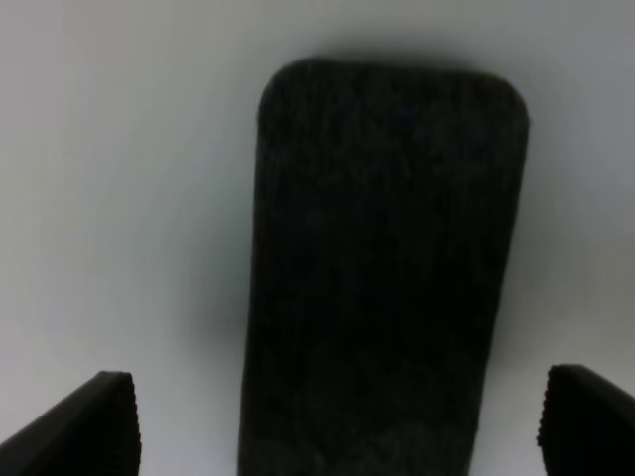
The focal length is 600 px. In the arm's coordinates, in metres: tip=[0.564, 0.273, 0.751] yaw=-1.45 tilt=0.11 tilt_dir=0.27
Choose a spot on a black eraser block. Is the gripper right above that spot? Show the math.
Black eraser block: at (383, 268)
Where the gripper would land: (339, 383)
Gap right in the picture ≈ 0.009 m
Gap up in the picture ≈ 0.025 m
Picture right, in the arm's axes = (cos(yaw), sin(yaw)) = (cos(-1.45), sin(-1.45)) = (0.121, -0.993)
Picture up, in the arm's axes = (-sin(yaw), cos(yaw)) = (0.993, 0.121)
Move = gap right × picture right + gap up × picture up = 0.009 × (0.121, -0.993) + 0.025 × (0.993, 0.121) = (0.026, -0.006) m
Goal = tip + move = (0.564, 0.273) + (0.026, -0.006) = (0.590, 0.267) m
Distance to move = √(0.026² + (-0.006)²) = 0.027 m
Lined up (within 0.02 m)? 0.027 ≥ 0.02, so no
